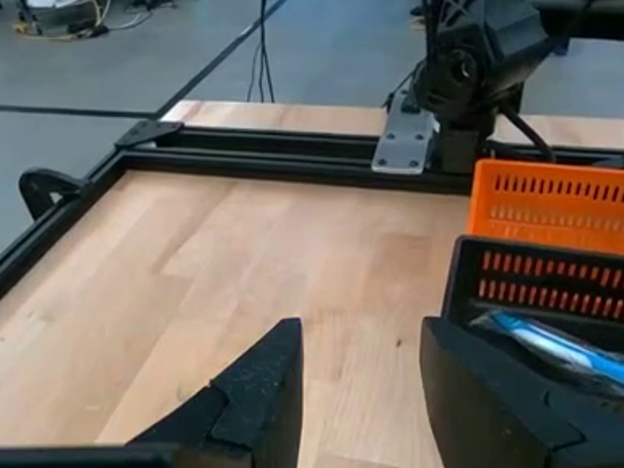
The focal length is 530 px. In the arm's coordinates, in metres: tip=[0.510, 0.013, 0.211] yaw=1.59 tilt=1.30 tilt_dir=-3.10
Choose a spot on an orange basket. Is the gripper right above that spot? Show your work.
Orange basket: pixel (592, 208)
Going straight down, the gripper lands: below the image
Offset right in the image ≈ 0.209 m
Offset up in the image ≈ 0.288 m
Image right, in the arm's axes = (cos(yaw), sin(yaw)) = (cos(1.59), sin(1.59)) = (-0.019, 1.000)
Image up, in the arm's axes = (-sin(yaw), cos(yaw)) = (-1.000, -0.019)
Move = offset right * image right + offset up * image up = 0.209 * (-0.019, 1.000) + 0.288 * (-1.000, -0.019) = (-0.292, 0.204) m
Target = tip + move = (0.510, 0.013) + (-0.292, 0.204) = (0.218, 0.217) m
Distance to move = sqrt((-0.292)^2 + 0.204^2) = 0.356 m
Lined up (within 0.02 m)? 0.356 >= 0.02, so no
